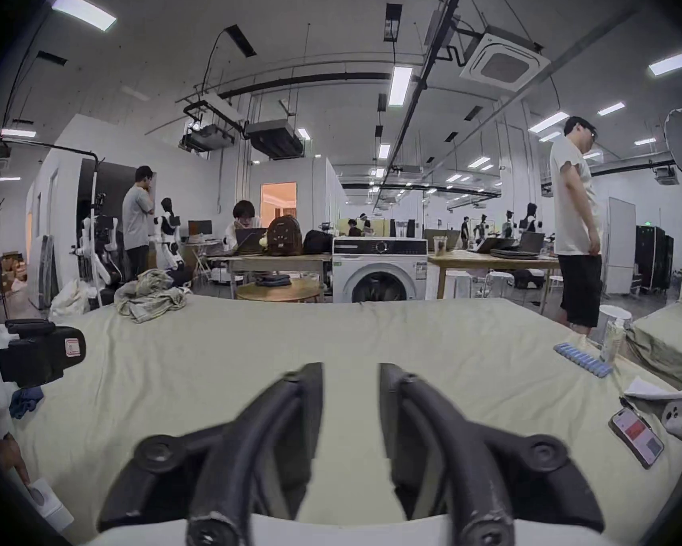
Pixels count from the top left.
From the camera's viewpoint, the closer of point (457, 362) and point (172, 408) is point (172, 408).
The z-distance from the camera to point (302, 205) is 6.15 metres.
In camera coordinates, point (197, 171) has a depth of 4.78 metres.
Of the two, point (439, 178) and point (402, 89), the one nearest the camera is point (402, 89).
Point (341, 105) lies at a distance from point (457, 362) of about 7.68 metres.
